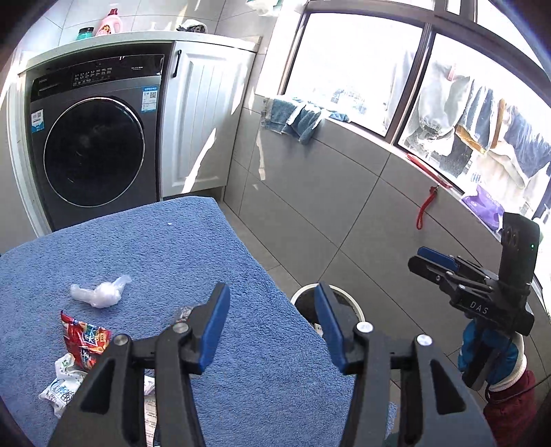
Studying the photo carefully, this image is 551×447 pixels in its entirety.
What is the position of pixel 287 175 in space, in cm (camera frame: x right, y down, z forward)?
(6.1, -22.9, 83.9)

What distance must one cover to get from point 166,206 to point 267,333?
0.329 metres

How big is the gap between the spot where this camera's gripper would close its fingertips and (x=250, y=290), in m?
0.204

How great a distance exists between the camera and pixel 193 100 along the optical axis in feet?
2.492

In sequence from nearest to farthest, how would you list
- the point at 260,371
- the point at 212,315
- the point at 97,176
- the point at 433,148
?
the point at 212,315
the point at 260,371
the point at 97,176
the point at 433,148

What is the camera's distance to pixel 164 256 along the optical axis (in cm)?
32.4

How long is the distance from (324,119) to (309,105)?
0.104 meters

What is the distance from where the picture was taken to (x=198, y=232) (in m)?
0.385

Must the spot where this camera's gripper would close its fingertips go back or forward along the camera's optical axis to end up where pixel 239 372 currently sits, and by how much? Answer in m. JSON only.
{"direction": "forward", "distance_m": 0.092}

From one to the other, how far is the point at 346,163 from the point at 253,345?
0.584 m

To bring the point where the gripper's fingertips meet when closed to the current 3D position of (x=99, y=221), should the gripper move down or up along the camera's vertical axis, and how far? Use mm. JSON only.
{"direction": "up", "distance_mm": 57}

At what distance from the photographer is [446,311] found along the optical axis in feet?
1.480

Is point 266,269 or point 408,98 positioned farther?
point 266,269

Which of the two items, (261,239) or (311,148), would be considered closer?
(311,148)

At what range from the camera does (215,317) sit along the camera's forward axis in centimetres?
8.9

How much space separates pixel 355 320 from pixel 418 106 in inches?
38.82

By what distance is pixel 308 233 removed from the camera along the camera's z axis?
843 millimetres

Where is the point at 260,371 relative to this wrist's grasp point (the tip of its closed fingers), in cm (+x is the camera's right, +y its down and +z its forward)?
(-1.5, 14.6, 9.9)

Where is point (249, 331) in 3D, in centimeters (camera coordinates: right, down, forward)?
(-3.2, 13.9, 27.1)

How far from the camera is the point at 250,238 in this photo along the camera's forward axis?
111.9 centimetres

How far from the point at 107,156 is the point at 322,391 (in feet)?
3.225

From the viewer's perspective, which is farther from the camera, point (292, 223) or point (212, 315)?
point (292, 223)

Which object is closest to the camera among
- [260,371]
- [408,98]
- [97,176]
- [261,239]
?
[260,371]

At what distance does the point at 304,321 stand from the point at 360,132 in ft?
1.913

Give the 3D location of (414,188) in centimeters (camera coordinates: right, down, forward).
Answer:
(38.8, -11.9, 47.6)

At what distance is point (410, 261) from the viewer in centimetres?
18.7

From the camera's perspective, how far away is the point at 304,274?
0.924 metres
